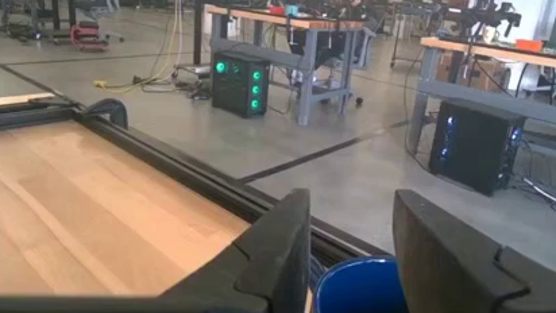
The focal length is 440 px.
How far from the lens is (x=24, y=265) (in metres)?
0.391

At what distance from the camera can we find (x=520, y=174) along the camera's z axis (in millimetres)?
2869

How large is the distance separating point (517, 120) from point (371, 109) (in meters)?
1.703

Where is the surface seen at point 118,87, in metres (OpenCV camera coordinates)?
(-1.381, -0.608, 3.840)

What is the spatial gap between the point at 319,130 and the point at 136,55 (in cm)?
252.6

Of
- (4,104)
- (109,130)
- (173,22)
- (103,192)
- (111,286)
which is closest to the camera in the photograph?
(111,286)

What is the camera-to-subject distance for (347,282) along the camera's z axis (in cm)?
27.1

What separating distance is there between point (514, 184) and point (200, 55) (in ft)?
9.780

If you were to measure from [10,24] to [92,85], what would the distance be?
6.491 feet

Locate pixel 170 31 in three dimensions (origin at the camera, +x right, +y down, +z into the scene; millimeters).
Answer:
(-1163, -1369, 4775)

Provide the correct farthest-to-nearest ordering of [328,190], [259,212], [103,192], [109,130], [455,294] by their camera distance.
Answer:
[328,190], [109,130], [103,192], [259,212], [455,294]

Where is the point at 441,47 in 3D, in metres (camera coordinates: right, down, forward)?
(0.956, -0.633, 2.441)

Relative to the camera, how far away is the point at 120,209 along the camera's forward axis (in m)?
0.488

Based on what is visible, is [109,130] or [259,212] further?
[109,130]

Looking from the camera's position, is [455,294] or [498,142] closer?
[455,294]

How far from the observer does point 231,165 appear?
8.739ft

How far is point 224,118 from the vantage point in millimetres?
3545

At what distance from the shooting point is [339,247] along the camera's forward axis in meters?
0.427

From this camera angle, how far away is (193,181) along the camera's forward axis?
0.550 meters

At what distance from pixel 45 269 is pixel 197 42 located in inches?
154.47

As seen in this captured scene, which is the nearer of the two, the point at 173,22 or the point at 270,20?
the point at 270,20

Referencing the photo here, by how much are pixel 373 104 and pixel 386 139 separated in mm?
934

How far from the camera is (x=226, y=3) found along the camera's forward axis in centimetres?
372.7
